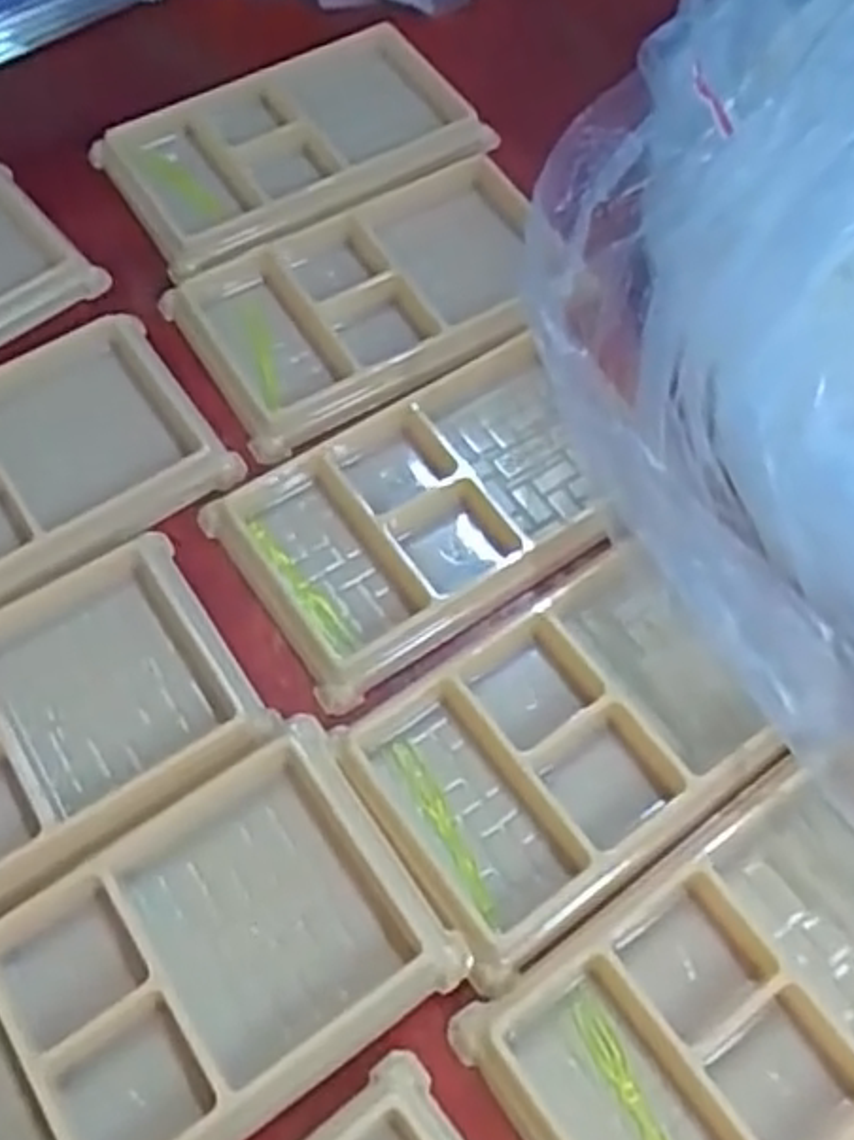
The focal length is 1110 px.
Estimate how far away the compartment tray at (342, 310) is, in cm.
39.2
